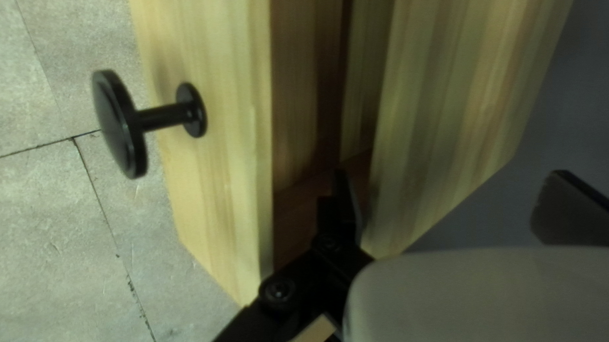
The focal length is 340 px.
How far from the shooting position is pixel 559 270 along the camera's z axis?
75mm

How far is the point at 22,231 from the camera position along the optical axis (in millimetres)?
196

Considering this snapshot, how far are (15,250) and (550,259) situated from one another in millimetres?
256

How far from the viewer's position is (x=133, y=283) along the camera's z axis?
263mm

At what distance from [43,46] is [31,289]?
0.149 m

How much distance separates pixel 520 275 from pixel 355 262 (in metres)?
0.040

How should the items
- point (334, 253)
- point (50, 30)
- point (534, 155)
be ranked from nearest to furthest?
point (334, 253) < point (50, 30) < point (534, 155)

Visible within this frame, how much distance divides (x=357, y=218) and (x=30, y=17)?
18.2 centimetres

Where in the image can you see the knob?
(117,123)

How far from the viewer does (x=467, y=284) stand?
2.87 inches

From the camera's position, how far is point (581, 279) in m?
0.073

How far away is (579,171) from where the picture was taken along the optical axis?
0.334 m

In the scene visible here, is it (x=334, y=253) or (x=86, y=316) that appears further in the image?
(x=86, y=316)

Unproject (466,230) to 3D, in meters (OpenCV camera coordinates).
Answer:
(0.204, 0.074, 0.428)

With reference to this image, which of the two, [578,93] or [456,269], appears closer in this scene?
[456,269]

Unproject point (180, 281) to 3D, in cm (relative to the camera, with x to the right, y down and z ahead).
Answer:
(-10.8, 9.6, 29.5)

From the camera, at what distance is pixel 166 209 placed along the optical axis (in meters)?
0.258

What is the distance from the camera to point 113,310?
0.259 meters
